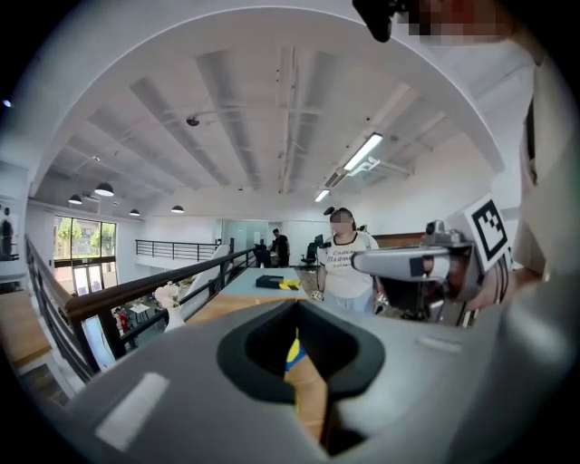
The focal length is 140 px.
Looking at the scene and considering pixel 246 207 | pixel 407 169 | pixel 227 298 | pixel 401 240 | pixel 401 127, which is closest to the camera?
pixel 227 298

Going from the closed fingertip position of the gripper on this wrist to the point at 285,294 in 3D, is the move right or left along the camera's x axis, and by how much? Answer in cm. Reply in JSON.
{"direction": "left", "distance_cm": 8.1}

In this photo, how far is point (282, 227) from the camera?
6.032m

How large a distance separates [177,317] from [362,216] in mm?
5382

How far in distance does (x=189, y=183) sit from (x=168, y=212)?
185.9 centimetres

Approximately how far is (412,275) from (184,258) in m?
7.549

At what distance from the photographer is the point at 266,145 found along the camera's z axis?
3.225m

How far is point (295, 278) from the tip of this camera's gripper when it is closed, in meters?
1.708

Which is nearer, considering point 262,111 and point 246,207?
point 262,111

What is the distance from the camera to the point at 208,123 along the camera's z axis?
6.128ft

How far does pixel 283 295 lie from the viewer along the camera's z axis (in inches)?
45.41

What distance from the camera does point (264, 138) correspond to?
2943mm

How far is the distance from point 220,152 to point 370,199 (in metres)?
5.062

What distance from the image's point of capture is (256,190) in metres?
5.909

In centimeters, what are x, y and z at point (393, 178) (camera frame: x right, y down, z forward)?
(278.5, -148.8, 317.7)

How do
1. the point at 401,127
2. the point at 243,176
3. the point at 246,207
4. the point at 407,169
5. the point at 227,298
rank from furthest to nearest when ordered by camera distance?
the point at 246,207 > the point at 243,176 > the point at 407,169 > the point at 401,127 > the point at 227,298

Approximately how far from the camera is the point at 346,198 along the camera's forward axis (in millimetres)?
5817

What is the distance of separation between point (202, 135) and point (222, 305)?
3.963 metres

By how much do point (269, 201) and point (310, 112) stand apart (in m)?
4.557

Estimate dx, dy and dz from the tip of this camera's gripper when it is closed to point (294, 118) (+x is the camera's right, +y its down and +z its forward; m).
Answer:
(0.012, -2.156, 2.002)

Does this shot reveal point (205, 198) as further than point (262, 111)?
Yes

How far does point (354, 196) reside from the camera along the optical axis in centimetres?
519.6

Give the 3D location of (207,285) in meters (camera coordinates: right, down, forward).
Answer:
(-0.877, 0.554, 1.193)

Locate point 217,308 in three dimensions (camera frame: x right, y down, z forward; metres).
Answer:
(-0.543, 0.555, 0.828)

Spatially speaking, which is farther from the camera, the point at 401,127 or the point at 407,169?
the point at 407,169

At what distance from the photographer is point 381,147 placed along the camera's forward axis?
2.446 m

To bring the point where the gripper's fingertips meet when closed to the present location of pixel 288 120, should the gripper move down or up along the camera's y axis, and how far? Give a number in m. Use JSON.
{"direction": "up", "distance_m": 2.067}
